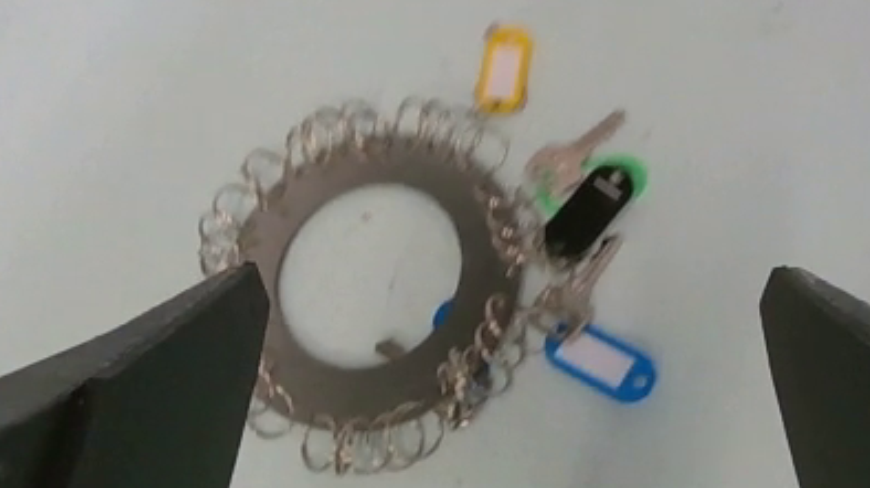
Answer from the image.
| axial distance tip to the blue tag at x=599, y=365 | 8.5 centimetres |
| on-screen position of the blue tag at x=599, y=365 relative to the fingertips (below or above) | below |
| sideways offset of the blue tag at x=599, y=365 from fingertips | 3.4 centimetres to the right |
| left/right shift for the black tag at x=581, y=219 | 2.8 centimetres to the right |
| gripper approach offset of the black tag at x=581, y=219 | 14.9 centimetres |
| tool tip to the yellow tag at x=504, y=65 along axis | 23.7 centimetres |
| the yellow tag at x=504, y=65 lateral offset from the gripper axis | 0.6 centimetres to the left |
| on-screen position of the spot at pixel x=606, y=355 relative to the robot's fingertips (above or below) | below |
